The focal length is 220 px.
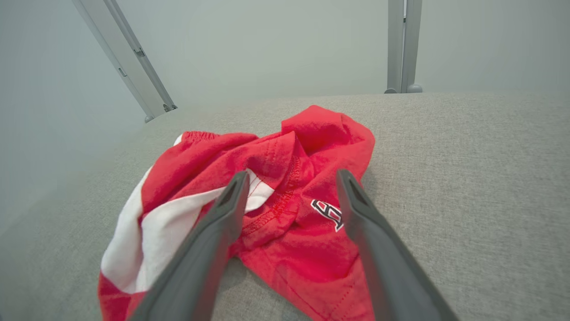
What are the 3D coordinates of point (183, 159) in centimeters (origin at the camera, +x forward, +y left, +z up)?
(15.2, 7.0, 0.0)

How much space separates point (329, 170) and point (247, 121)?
0.847 feet

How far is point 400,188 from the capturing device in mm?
191

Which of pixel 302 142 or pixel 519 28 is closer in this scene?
pixel 302 142

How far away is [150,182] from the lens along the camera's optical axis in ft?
0.471

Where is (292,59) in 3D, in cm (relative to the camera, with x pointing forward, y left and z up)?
(70.6, -2.8, 32.4)

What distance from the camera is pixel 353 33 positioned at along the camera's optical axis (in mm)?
592

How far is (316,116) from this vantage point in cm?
18.8

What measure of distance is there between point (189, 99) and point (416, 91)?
3.001ft

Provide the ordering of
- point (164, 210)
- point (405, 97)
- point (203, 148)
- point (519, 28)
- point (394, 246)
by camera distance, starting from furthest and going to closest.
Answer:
1. point (519, 28)
2. point (405, 97)
3. point (203, 148)
4. point (164, 210)
5. point (394, 246)

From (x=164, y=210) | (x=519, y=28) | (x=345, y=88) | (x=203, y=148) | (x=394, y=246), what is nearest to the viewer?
(x=394, y=246)

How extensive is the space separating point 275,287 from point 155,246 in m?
0.077

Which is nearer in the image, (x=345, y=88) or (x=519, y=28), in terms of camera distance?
(x=519, y=28)

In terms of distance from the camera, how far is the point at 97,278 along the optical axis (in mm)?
214

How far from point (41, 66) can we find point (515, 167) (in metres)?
1.130

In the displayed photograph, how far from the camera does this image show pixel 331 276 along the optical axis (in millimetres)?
130

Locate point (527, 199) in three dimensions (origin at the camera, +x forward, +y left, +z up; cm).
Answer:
(15.5, -18.1, -2.9)

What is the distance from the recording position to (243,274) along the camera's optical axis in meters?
0.173

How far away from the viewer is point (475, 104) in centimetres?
27.0

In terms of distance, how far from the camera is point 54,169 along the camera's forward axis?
2.324ft

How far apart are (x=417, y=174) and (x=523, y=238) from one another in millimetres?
81

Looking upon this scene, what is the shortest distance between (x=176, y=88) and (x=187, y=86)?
71mm

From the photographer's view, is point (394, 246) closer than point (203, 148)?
Yes
